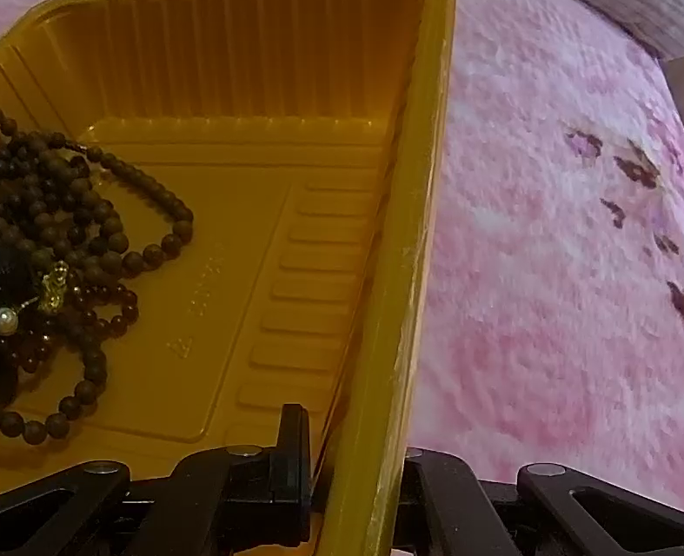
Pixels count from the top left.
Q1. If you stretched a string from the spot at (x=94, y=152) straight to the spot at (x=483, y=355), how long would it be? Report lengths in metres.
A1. Approx. 0.213 metres.

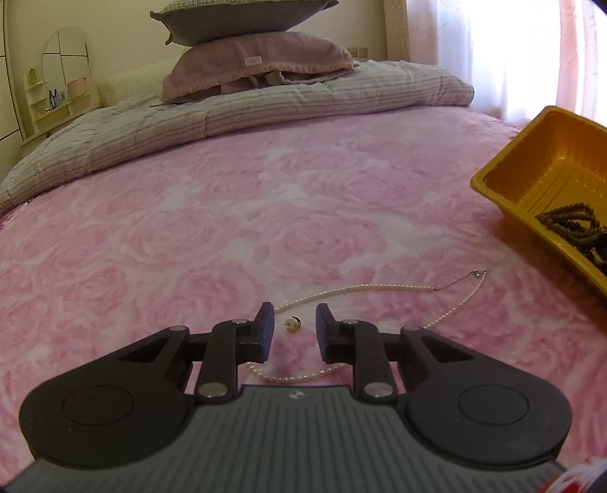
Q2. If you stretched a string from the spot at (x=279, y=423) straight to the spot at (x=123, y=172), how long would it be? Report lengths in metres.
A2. Approx. 0.576 metres.

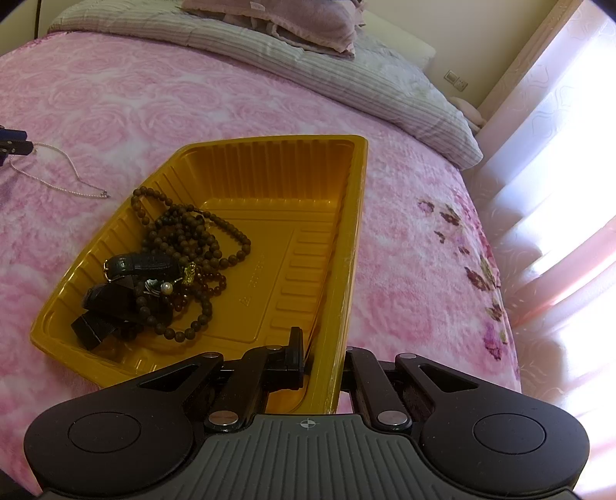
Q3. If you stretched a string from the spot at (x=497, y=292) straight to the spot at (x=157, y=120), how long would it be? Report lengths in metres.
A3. Approx. 0.647 metres.

